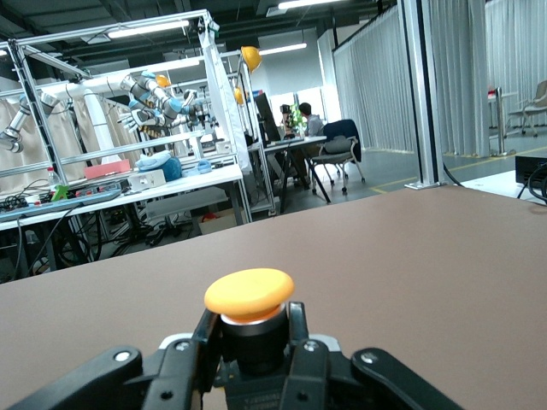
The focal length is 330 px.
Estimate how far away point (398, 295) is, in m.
0.319
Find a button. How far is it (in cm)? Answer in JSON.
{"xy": [249, 295], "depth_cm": 12.3}
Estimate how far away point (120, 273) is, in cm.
53.3
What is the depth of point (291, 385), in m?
0.090
